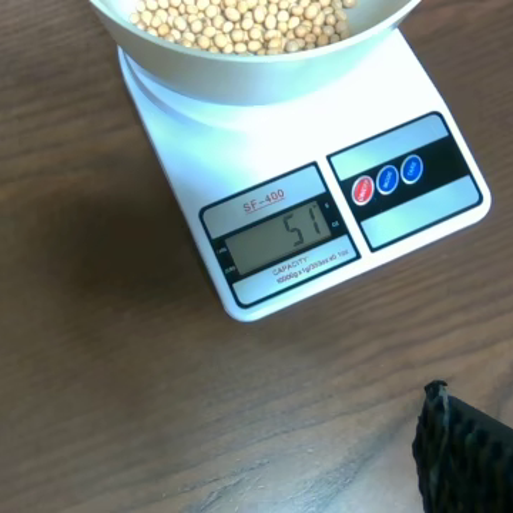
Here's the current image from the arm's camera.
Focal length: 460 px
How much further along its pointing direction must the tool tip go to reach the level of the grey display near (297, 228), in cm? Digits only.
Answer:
14.6
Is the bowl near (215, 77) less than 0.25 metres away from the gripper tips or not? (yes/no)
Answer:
Yes
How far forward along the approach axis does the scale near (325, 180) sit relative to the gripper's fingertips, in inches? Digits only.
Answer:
6.3
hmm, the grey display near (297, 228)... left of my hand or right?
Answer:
right
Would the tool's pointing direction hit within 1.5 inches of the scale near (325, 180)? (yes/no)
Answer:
No
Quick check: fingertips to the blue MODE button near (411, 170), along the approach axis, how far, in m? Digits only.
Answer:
0.165
